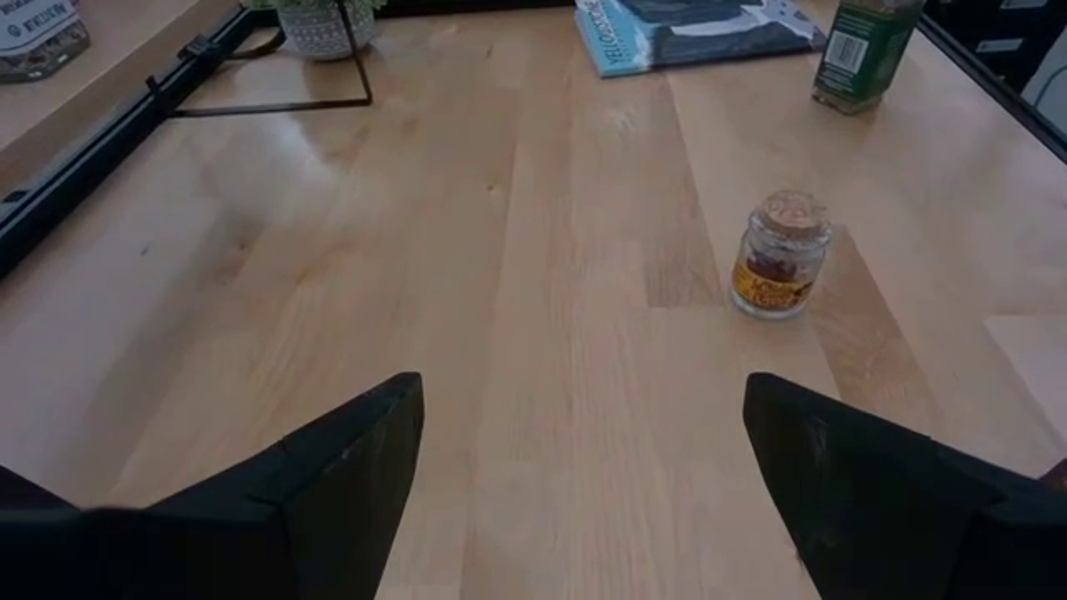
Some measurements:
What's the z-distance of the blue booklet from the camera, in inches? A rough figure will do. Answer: 21 inches.
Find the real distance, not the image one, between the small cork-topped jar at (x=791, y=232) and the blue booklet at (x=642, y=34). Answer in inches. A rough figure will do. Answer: 14 inches.
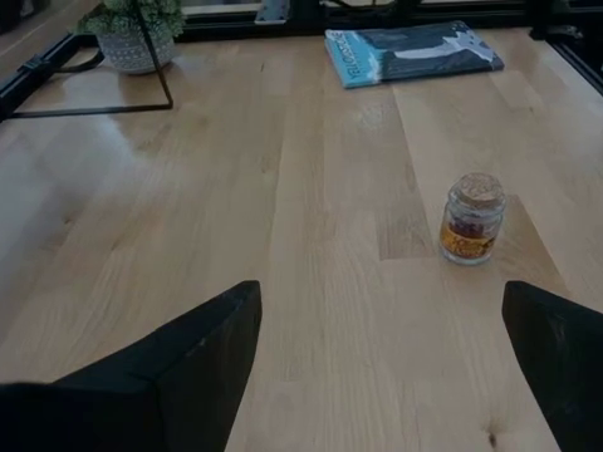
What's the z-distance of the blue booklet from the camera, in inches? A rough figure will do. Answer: 22 inches.
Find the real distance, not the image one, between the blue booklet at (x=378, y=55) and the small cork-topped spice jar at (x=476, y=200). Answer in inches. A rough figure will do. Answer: 14 inches.
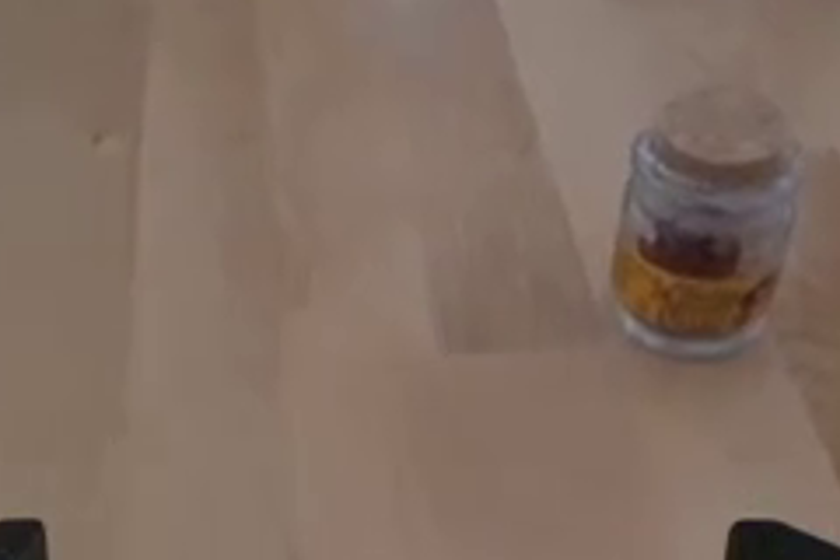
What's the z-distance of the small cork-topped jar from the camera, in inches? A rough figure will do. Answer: 10 inches.
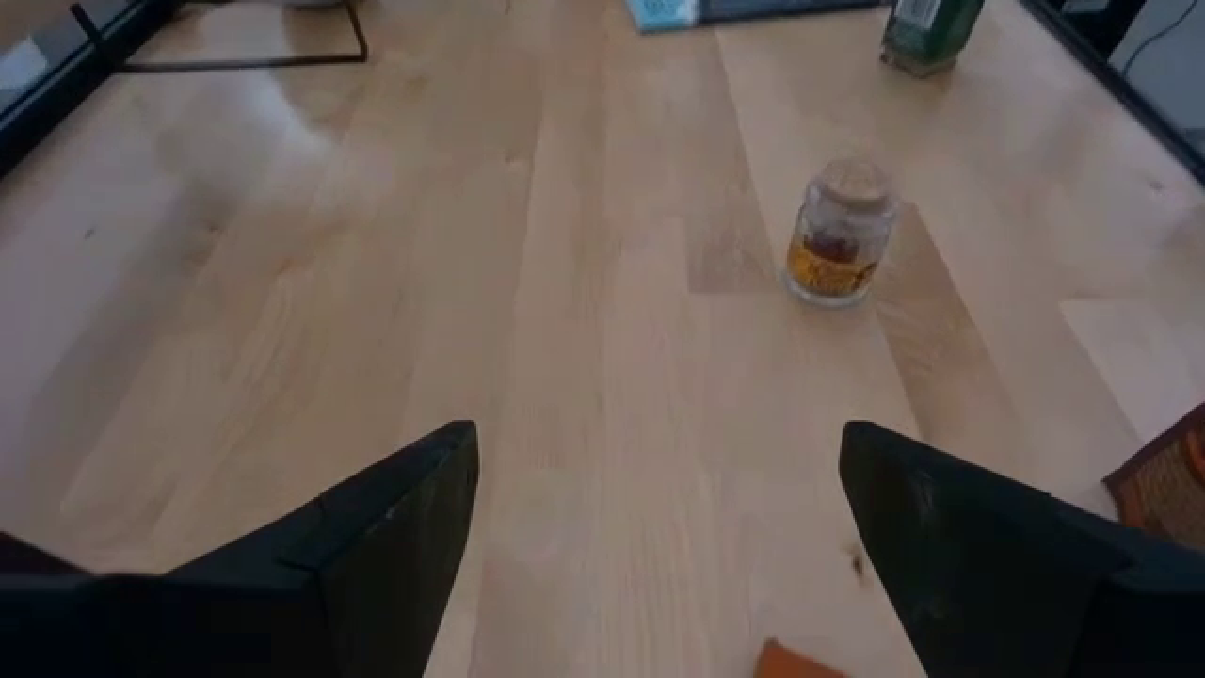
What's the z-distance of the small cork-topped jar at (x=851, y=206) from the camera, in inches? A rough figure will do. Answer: 10 inches.
